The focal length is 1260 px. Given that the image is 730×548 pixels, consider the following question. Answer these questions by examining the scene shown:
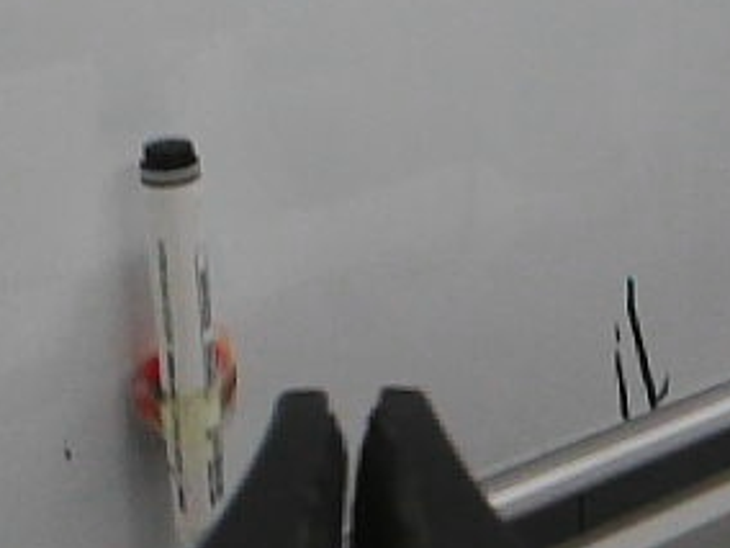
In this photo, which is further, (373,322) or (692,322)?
(692,322)

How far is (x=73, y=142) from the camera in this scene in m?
0.318

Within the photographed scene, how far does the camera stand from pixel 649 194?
0.424m

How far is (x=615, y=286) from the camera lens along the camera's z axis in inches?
16.92

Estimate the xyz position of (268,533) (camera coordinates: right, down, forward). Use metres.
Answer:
(-0.007, 0.017, 0.089)

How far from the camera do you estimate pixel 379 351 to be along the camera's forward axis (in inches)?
15.35

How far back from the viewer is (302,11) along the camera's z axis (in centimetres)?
33.7

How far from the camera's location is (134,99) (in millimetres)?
322

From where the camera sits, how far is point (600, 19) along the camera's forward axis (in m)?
0.388

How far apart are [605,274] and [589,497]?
0.273 feet

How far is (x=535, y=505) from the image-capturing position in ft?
1.435

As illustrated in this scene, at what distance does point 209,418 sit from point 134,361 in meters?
0.031

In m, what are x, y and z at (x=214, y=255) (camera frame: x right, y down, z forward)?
(-0.041, -0.005, 0.349)

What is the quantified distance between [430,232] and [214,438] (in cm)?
8.7

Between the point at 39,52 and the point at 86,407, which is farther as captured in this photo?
the point at 86,407

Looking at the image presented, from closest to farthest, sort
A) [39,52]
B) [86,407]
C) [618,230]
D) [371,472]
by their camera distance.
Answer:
[371,472] < [39,52] < [86,407] < [618,230]

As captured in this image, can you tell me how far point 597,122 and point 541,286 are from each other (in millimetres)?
56

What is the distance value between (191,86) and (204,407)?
0.093 m

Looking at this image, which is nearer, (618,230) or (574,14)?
(574,14)

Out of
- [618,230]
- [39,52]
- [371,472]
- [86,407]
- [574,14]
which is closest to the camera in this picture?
[371,472]

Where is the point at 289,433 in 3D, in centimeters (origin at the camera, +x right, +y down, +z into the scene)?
(-0.6, 1.3, 10.3)

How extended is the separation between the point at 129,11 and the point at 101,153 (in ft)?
0.122

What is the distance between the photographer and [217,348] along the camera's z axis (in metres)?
0.360
